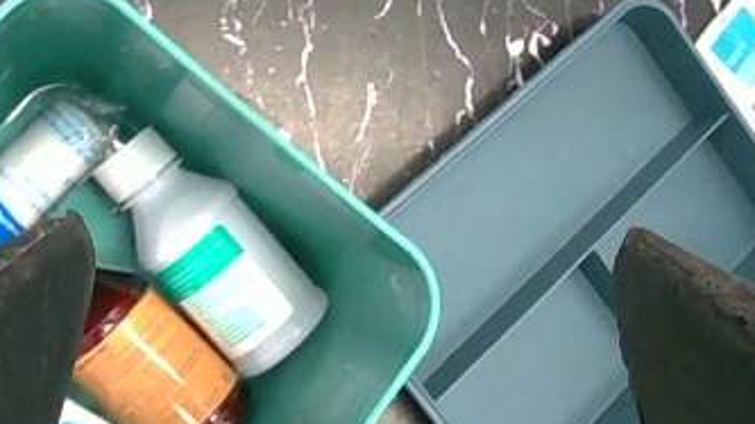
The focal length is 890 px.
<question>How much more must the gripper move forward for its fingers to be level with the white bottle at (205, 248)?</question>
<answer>9 centimeters.</answer>
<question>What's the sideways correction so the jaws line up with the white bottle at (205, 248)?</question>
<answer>5 centimeters to the left.</answer>
